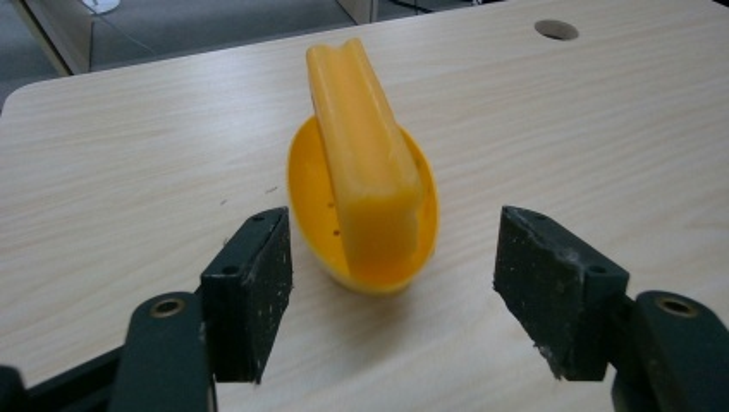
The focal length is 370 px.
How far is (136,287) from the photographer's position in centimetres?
21.7

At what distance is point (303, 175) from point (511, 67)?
11.26 inches

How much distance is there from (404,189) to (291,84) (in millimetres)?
253

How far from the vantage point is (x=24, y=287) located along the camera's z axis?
0.703 ft

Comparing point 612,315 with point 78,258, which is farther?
point 78,258

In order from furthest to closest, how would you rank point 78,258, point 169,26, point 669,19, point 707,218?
point 169,26
point 669,19
point 707,218
point 78,258

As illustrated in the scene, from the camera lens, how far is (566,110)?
34.6 centimetres

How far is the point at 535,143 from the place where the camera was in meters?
0.313

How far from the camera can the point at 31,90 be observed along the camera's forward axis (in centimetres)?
33.5

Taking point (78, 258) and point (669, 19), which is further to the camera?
point (669, 19)

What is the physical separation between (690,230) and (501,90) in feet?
0.631

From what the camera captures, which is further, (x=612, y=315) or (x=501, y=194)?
(x=501, y=194)

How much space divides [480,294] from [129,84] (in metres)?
0.354

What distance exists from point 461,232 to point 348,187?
12.7cm

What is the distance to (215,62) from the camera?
1.230 ft

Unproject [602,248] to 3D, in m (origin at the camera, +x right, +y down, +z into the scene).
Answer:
(0.158, 0.028, 0.246)

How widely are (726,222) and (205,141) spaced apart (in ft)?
1.297

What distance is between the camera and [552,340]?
0.260 ft

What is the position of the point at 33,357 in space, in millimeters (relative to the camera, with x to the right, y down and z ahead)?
(-169, 78, 190)

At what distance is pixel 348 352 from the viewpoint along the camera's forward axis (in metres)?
0.196

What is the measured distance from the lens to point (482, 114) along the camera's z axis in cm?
33.5

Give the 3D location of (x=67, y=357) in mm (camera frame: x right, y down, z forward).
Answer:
(-152, 78, 190)

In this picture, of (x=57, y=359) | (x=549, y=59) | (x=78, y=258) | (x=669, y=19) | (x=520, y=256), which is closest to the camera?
(x=520, y=256)
